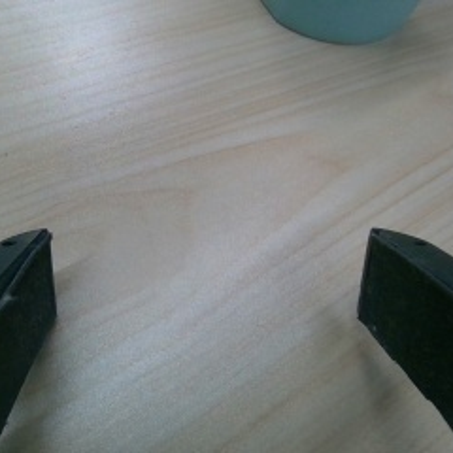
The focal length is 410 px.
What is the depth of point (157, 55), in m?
0.157
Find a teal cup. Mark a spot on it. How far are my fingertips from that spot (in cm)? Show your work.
Where the fingertips would meet: pixel (203, 253), depth ≈ 11.4 cm
Teal cup: pixel (336, 21), depth ≈ 16.1 cm
Ahead = object depth - fingertip depth = 16.1 - 11.4 = 4.7 cm
Right of the fingertips ≈ 5.7 cm
Down from the fingertips ≈ -8.9 cm
Total distance = sqrt(ahead^2 + right^2 + down^2) = sqrt(4.7^2 + 5.7^2 + (-8.9)^2) = 11.6 cm
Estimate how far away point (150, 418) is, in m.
0.093
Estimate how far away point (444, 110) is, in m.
0.155
